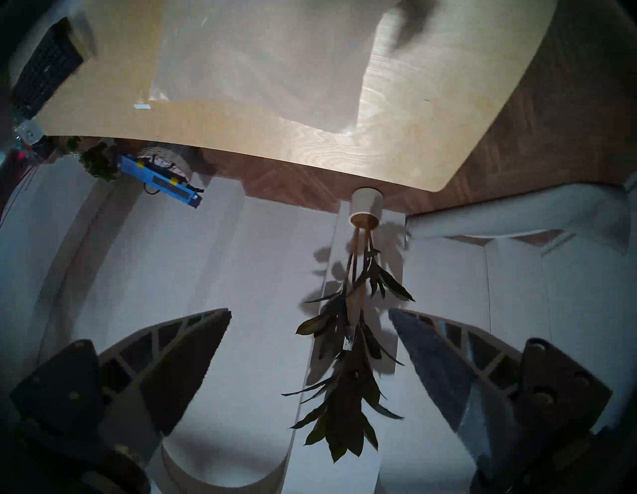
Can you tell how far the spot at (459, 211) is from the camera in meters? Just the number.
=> 1.54
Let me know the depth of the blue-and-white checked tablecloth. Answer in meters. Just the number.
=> blue-and-white checked tablecloth not found
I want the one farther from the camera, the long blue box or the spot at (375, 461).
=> long blue box
